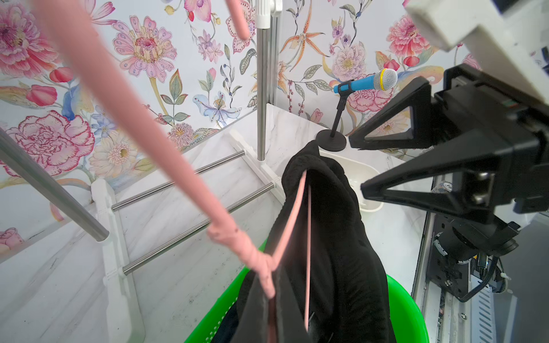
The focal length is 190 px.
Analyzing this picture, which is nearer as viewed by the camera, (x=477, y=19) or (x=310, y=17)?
(x=477, y=19)

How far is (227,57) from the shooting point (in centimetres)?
69.2

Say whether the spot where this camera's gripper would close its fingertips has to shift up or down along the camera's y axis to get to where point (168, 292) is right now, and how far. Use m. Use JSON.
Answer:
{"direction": "down", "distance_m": 0.177}

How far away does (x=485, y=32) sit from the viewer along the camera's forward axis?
103 mm

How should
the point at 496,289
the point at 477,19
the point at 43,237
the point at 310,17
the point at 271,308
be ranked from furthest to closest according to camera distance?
the point at 310,17, the point at 43,237, the point at 496,289, the point at 477,19, the point at 271,308

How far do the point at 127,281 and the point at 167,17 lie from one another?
580 millimetres

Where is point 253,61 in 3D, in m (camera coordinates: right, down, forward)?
(-0.075, -0.411, 0.796)

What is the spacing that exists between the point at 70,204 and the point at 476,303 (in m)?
0.764

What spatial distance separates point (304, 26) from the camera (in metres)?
0.717

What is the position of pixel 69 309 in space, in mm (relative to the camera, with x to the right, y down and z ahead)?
(-366, 240, 347)

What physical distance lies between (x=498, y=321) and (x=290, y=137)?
645mm

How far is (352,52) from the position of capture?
661mm

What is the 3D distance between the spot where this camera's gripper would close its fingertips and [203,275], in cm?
36.8

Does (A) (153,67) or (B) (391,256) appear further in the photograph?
(A) (153,67)

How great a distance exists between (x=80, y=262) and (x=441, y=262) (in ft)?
2.537

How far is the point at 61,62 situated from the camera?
38.5 centimetres

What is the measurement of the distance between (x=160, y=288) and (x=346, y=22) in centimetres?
85.1

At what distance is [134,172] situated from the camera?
58.6 cm

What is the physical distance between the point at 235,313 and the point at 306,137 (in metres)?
0.593

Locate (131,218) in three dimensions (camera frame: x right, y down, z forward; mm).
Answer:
(-346, 119, 474)

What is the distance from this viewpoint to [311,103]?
0.854 m

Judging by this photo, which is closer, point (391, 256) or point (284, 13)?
point (391, 256)

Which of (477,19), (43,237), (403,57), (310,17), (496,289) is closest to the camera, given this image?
(477,19)

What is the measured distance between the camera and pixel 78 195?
1.634 ft

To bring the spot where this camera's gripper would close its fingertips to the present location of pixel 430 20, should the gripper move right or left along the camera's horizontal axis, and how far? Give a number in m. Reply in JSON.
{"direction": "right", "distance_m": 0.092}

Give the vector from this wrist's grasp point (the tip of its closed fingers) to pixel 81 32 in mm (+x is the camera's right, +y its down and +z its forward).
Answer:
(-38, -76, -57)

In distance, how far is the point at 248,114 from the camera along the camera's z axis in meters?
0.842
